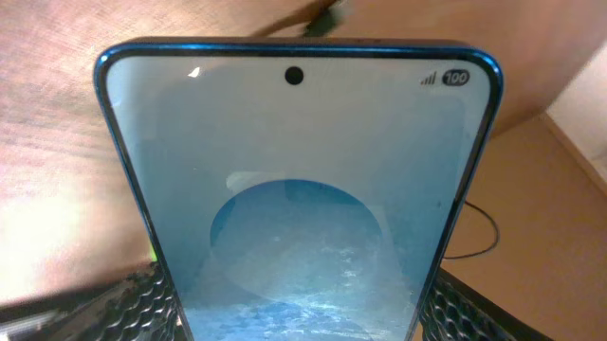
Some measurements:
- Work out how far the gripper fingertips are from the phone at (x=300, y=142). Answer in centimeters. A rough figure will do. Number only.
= 5
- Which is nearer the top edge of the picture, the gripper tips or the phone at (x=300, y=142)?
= the phone at (x=300, y=142)
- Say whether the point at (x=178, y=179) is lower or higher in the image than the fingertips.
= higher
